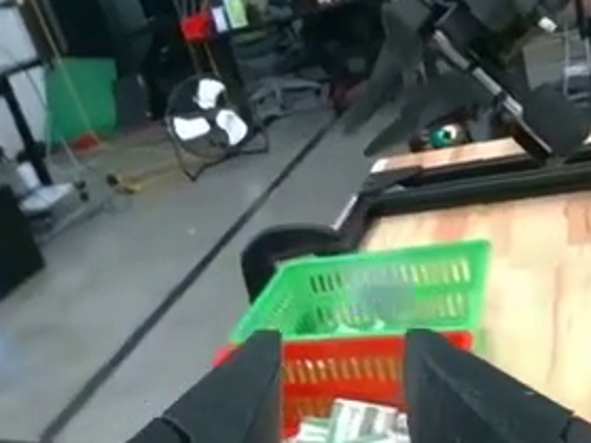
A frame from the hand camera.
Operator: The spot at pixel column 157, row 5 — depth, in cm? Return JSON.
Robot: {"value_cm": 493.5}
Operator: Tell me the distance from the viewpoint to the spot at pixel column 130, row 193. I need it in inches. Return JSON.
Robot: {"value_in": 179.1}
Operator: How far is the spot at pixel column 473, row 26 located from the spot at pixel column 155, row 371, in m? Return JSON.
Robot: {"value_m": 2.086}
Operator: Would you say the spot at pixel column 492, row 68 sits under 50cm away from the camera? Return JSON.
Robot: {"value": true}
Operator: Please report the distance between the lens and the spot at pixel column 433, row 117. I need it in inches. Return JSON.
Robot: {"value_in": 15.8}
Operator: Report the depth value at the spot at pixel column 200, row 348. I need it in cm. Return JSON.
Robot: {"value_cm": 234.2}
